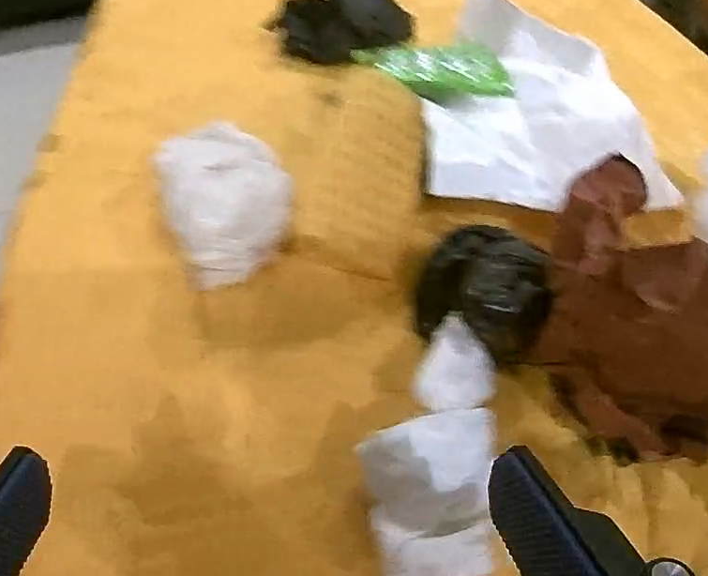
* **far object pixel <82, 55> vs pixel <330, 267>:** pixel <82, 55>
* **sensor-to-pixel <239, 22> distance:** 38.5 cm
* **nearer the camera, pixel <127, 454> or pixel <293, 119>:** pixel <127, 454>
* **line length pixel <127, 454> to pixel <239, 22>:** 32.7 cm
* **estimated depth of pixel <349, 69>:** 34.3 cm
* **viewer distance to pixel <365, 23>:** 31.3 cm
